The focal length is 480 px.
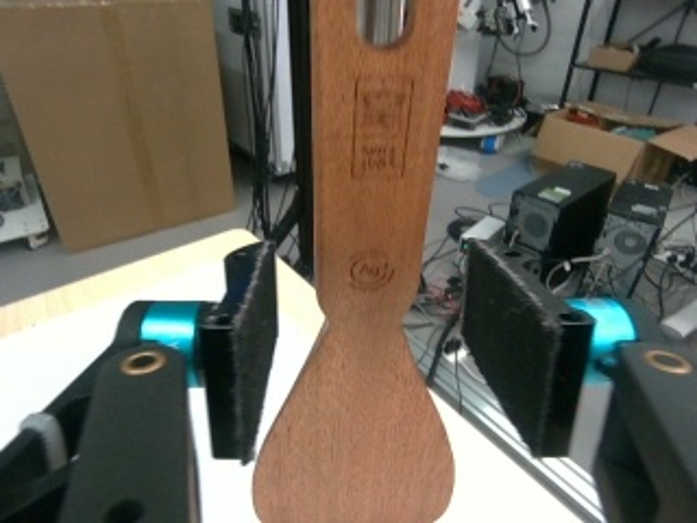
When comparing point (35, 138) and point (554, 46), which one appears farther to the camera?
point (554, 46)

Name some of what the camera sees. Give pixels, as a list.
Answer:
- wooden spatula [373,327]

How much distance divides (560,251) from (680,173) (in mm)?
1210

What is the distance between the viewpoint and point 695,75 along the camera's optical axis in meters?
2.34

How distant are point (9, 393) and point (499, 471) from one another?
0.49 m

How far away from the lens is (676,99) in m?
2.55

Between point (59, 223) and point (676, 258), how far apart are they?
2.34 m

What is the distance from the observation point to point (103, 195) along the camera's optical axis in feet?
5.95

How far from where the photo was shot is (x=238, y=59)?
209.0 cm

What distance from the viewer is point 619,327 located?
0.08 m

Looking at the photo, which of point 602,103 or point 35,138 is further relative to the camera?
point 602,103

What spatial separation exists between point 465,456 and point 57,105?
1753mm

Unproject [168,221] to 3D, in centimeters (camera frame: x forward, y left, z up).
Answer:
(202.0, 78.4, 17.5)

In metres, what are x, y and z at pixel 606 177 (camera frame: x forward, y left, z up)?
(1.643, -0.869, 0.284)

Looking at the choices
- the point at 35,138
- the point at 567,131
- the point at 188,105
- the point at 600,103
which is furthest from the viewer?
the point at 600,103

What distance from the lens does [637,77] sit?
8.392 feet

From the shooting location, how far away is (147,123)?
5.793ft

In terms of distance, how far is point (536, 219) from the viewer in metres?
1.55
